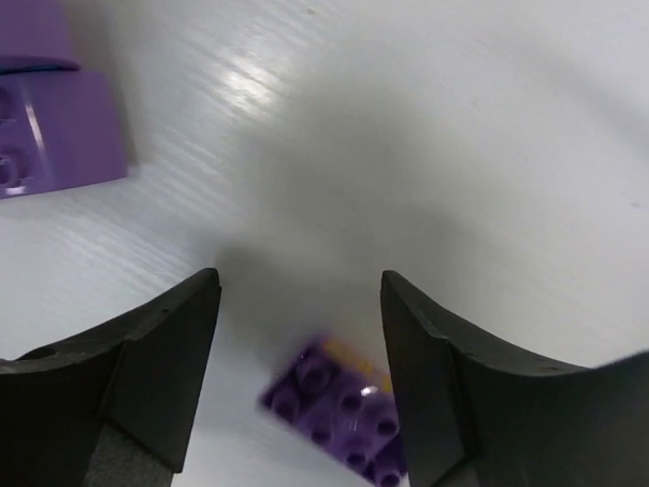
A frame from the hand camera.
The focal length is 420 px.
Do you know how far the fingertips are from the bigger purple brick located at (x=330, y=396)?
[A] 0.06 m
[B] 0.04 m
[C] 0.03 m
Answer: B
my fingertips and the slim purple brick located at (x=41, y=132), less than 0.036 m apart?
[A] No
[B] Yes
Answer: A
